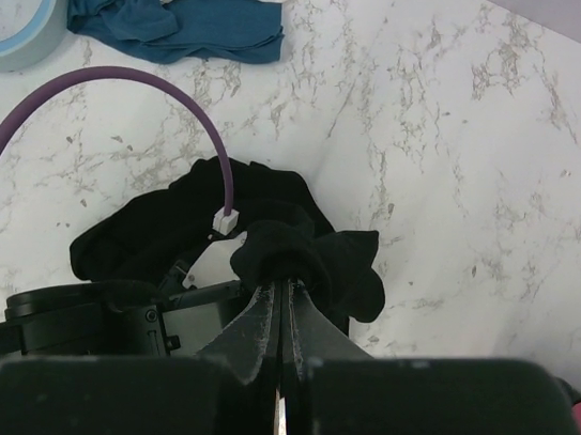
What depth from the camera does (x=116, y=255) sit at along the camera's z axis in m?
0.490

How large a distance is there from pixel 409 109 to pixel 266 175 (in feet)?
0.676

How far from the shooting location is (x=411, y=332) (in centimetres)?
50.8

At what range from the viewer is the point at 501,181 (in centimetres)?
53.4

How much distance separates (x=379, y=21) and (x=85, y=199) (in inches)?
17.65

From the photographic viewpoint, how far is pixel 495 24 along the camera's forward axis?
0.563 m

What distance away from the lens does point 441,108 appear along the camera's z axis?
1.790 ft

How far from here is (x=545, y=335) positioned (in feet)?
1.671

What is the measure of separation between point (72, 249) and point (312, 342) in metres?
0.486

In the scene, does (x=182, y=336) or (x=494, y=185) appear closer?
(x=182, y=336)

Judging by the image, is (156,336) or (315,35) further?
(315,35)

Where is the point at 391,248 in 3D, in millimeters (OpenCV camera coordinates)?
(125, 39, 521)

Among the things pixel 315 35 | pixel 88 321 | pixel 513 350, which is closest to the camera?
pixel 88 321

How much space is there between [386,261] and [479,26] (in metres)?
0.342

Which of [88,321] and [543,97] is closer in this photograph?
[88,321]

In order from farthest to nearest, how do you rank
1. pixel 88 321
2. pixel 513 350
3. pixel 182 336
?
pixel 513 350
pixel 182 336
pixel 88 321

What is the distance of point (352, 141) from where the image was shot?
21.19 inches

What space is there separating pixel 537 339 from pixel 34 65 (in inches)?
28.71

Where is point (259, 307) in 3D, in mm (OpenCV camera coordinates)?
(-8, 23, 108)

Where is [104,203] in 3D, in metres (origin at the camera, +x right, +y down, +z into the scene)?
(-0.234, -0.017, 0.523)

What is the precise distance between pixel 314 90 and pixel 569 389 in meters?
0.434

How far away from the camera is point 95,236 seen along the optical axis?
1.619 feet

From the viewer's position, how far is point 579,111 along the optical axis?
1.798ft
